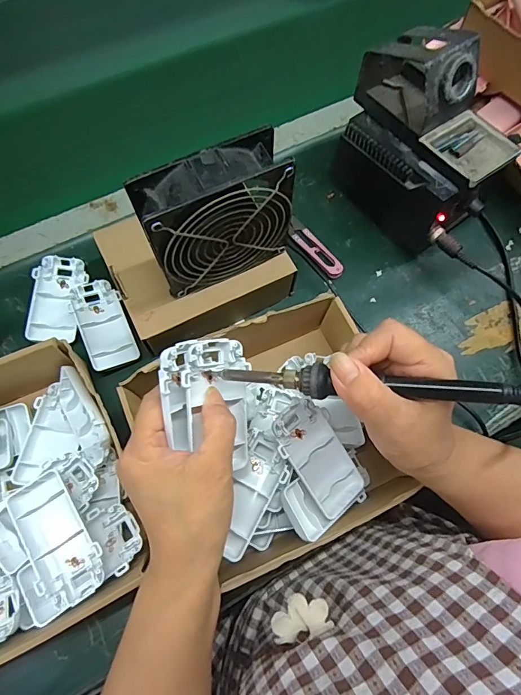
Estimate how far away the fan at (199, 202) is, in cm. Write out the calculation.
Edges: (143, 230), (295, 165)
Real size: about 13.8 cm
Size in pixels = sqrt((295 - 143)^2 + (230 - 165)^2) = 165 px
Focal length: about 420 px
Depth = focal length * real size / size in pixels = 420 * 13.8 / 165 = 35.1 cm
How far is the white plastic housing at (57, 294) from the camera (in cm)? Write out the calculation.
Edges: (56, 255), (46, 340)
Real size: about 8.9 cm
Size in pixels = sqrt((56 - 46)^2 + (340 - 255)^2) = 86 px
Depth = focal length * real size / size in pixels = 420 * 8.9 / 86 = 43.5 cm
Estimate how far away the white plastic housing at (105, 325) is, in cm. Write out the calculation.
Edges: (89, 282), (118, 366)
Real size: about 9.0 cm
Size in pixels = sqrt((118 - 89)^2 + (366 - 282)^2) = 89 px
Depth = focal length * real size / size in pixels = 420 * 9.0 / 89 = 42.5 cm
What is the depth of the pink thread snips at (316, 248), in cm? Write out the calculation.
Edges: (290, 224), (340, 277)
Real size: about 8.2 cm
Size in pixels = sqrt((340 - 290)^2 + (277 - 224)^2) = 73 px
Depth = focal length * real size / size in pixels = 420 * 8.2 / 73 = 47.2 cm
